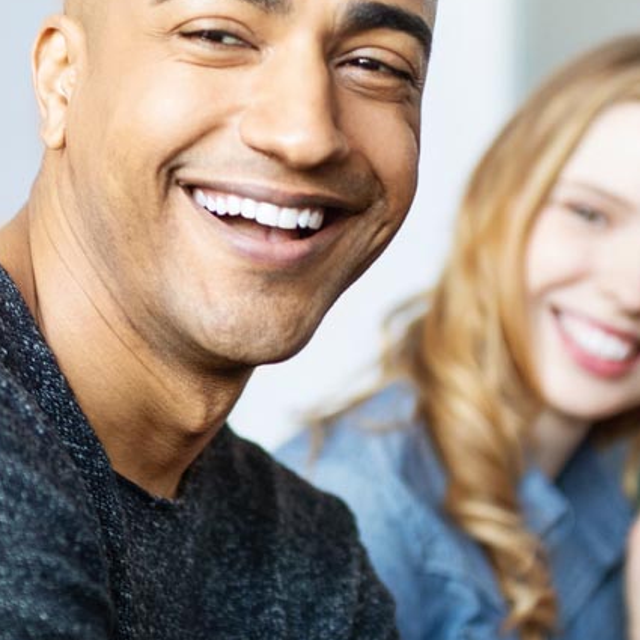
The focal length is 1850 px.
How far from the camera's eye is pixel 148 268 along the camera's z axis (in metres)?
1.11

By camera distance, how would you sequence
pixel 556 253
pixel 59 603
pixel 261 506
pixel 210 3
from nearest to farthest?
pixel 59 603
pixel 210 3
pixel 261 506
pixel 556 253

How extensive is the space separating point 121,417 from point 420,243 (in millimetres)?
2428

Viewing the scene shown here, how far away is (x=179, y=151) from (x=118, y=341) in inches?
4.9

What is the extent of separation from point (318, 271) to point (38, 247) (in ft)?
0.59

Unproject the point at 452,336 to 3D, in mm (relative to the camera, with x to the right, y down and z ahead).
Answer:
(133, 16, 1866)

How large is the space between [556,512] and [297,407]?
166 centimetres

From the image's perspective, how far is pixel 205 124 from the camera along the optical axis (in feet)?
3.58

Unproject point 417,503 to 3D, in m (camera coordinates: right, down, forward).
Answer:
(0.09, 0.17, 1.75)

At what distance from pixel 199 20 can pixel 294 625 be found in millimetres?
424

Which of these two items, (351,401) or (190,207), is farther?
(351,401)

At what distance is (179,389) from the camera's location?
114 cm

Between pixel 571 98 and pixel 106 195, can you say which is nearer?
pixel 106 195

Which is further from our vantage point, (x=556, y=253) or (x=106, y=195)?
(x=556, y=253)

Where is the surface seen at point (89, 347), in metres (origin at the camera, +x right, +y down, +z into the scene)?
(-0.14, 0.02, 1.13)

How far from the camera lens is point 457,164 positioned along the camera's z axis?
352 cm

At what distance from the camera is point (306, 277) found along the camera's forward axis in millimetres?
1128

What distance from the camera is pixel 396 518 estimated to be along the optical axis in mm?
1731

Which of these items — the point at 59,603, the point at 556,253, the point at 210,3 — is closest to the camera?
the point at 59,603

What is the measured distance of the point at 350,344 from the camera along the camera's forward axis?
3.51 m

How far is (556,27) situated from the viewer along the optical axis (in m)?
3.79

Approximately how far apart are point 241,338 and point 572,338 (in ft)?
2.64

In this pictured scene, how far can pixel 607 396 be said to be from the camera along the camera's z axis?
1.87 meters
